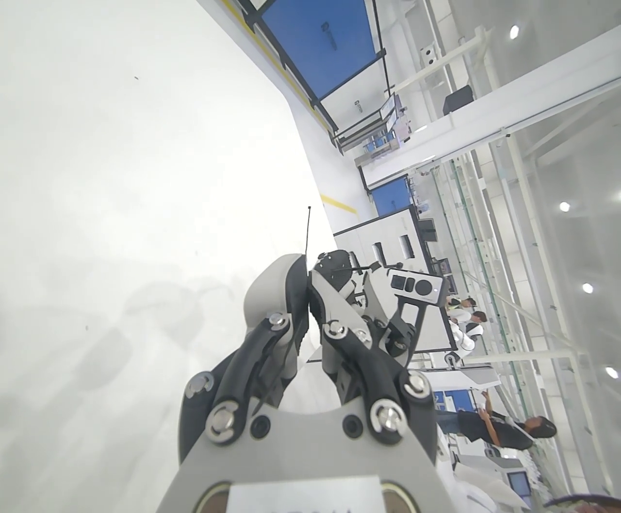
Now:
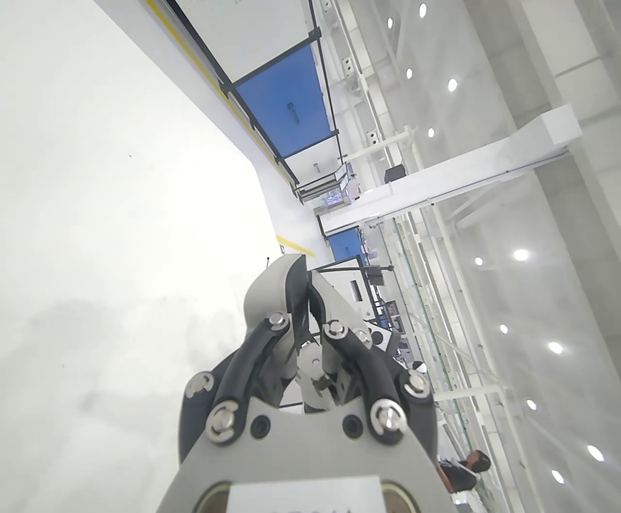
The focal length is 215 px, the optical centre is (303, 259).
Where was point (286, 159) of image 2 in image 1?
[322, 101]
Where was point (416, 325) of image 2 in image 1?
[472, 284]
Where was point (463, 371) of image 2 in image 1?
[525, 333]
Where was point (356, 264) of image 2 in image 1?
[408, 216]
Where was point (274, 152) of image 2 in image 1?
[308, 94]
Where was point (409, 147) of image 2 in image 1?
[480, 59]
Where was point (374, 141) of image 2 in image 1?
[431, 59]
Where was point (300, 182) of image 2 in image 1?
[339, 128]
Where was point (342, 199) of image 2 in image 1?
[389, 144]
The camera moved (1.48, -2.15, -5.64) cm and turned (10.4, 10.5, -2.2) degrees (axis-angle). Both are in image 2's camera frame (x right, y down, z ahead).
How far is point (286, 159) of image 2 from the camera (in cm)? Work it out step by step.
Match in image 1: (322, 101)
Lens distortion: small
Corrected for the turn = (322, 101) rotated by (-10.4, -10.5, 2.2) degrees = (287, 155)
Shift in y = 155 - 159 = -4 px, too small to triangulate
Estimated depth ≈ 277.8 cm
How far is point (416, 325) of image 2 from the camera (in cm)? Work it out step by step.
Match in image 1: (472, 284)
Lens distortion: small
Corrected for the turn = (472, 284) rotated by (-10.4, -10.5, 2.2) degrees = (419, 325)
Shift in x = 419 - 416 = 3 px, too small to triangulate
Estimated depth ≈ 416.2 cm
